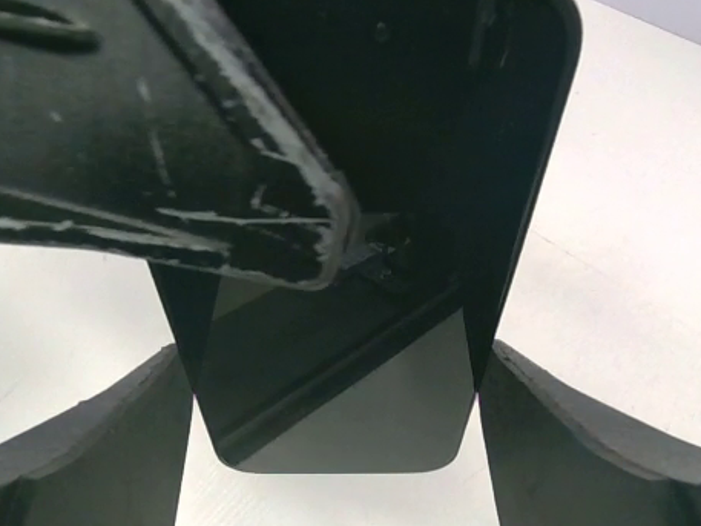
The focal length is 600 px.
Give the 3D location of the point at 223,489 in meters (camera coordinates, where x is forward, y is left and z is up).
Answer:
(0.379, 0.082, -0.147)

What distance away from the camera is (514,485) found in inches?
4.58

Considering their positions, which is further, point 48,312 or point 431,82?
point 48,312

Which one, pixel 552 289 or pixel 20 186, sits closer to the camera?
pixel 20 186

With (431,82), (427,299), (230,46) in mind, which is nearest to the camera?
(230,46)

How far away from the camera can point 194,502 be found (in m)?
0.377

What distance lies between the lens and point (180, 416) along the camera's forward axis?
0.430 ft

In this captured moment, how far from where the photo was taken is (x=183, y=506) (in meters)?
0.376

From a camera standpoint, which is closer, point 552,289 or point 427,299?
point 427,299

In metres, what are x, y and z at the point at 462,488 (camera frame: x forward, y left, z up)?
(0.369, -0.070, -0.141)

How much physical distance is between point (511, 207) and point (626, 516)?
55 mm

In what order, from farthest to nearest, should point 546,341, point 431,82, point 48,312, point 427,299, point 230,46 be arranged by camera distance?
1. point 48,312
2. point 546,341
3. point 427,299
4. point 431,82
5. point 230,46

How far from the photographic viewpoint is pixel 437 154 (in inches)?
3.95

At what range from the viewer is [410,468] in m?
0.174

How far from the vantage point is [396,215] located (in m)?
0.109

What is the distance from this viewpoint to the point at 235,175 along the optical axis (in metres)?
0.073

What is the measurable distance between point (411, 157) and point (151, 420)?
2.67 inches

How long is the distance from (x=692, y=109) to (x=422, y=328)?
0.483 metres

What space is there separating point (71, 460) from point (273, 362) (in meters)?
0.063

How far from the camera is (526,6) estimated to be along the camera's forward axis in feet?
0.275

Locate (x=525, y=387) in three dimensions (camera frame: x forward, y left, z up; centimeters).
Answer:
(10.9, -3.2, -2.3)

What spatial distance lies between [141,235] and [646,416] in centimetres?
38.8

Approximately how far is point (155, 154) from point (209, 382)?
8.6 cm
